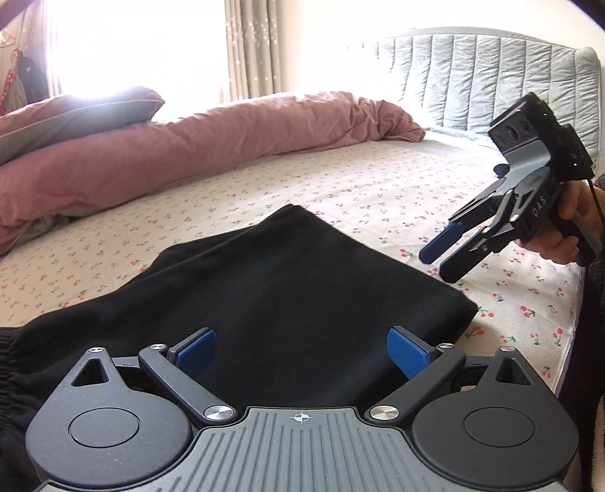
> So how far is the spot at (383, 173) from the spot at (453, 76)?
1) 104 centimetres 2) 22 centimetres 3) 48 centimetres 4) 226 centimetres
1) 104 centimetres
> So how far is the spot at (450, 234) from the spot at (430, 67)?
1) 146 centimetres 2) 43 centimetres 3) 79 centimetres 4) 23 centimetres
1) 146 centimetres
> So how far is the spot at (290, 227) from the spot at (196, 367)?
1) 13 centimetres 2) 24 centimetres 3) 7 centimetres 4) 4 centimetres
2) 24 centimetres
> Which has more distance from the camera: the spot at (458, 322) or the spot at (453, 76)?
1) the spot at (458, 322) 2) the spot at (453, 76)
2) the spot at (453, 76)
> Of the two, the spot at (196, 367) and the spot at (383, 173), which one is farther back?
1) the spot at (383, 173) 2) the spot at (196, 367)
1) the spot at (383, 173)
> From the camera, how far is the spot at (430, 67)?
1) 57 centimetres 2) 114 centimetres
2) 114 centimetres
